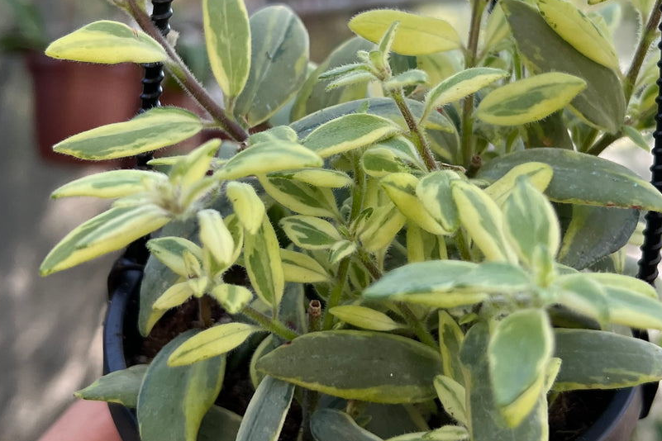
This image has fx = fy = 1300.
### Which sits further from the lens, the fuzzy stem near (480, 2) or the terracotta hanging pot near (79, 99)?
The terracotta hanging pot.

